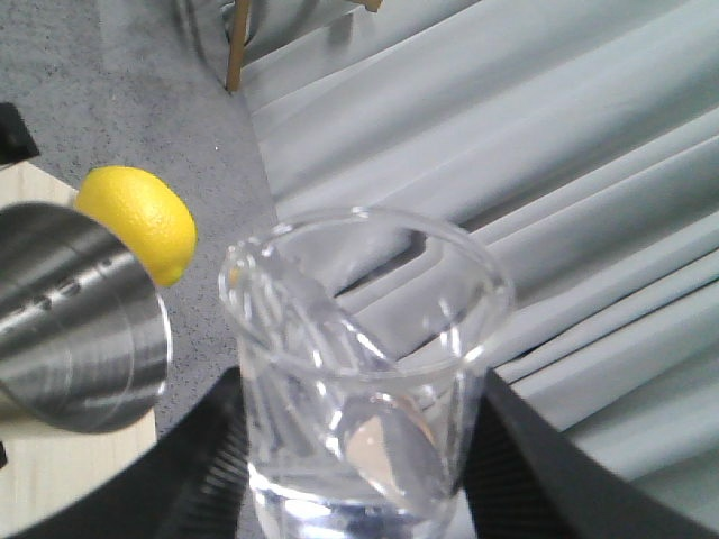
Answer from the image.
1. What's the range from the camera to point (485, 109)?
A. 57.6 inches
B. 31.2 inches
B
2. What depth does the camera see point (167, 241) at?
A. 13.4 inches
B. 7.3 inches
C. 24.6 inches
A
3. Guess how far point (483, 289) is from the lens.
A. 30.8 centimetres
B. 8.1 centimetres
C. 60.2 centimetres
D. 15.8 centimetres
D
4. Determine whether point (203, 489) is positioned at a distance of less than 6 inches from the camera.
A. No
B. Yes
B
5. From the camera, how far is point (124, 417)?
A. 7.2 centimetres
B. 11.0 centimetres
B
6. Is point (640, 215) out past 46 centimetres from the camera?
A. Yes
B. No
A
